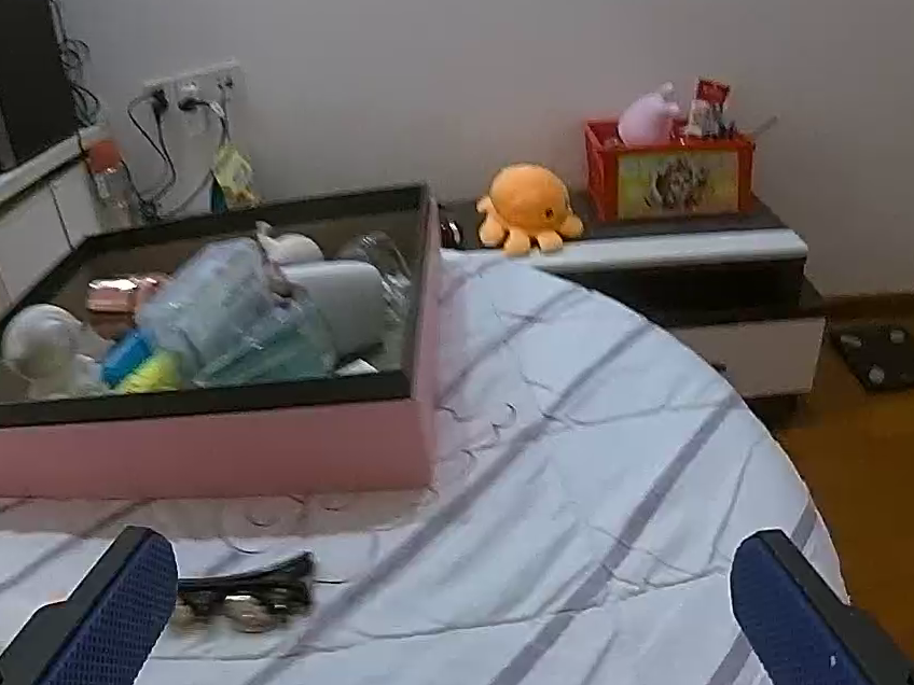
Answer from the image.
Prompt: If the black hair clip at (267, 598) were picked up and set down right beside the orange plush at (525, 204), would it have moved mostly away from the camera or toward the camera?
Response: away from the camera

Prompt: Suppose the image is rotated so its right edge becomes the top edge. Would the orange plush at (525, 204) be above or below the black hair clip at (267, 598)?
Response: above

Prompt: If depth keying removed only the more distant of the black hair clip at (267, 598) and the orange plush at (525, 204), would the orange plush at (525, 204) disappear from the picture?
Response: yes

Prompt: If someone pokes the right side of the orange plush at (525, 204) from the camera's perspective, does it slide farther or closer with respect to the black hair clip at (267, 598)?
Response: closer

